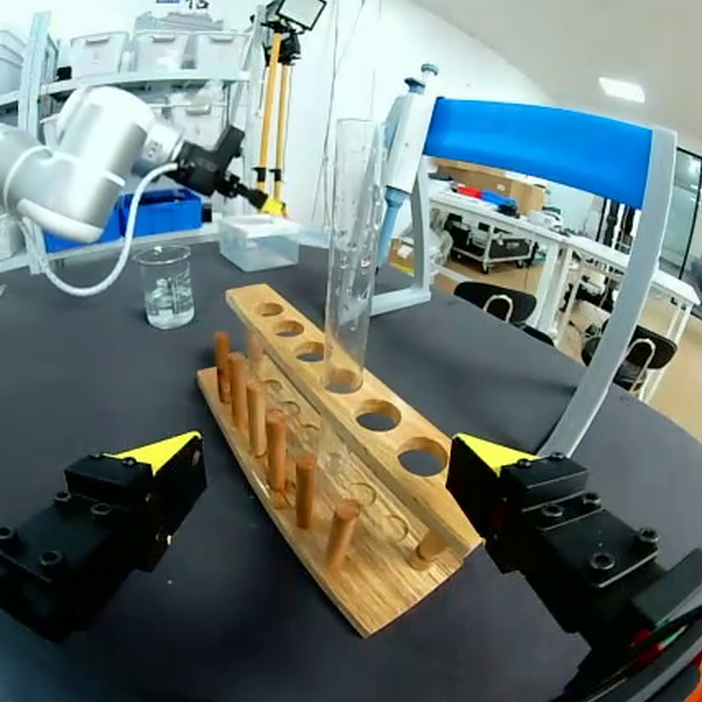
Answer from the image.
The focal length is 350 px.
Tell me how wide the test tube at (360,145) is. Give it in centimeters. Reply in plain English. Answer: A gripper closing on the test tube at (360,145) needs an opening of about 1.9 centimeters.
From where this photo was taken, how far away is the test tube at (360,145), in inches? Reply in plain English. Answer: The test tube at (360,145) is at a depth of 4.8 inches.
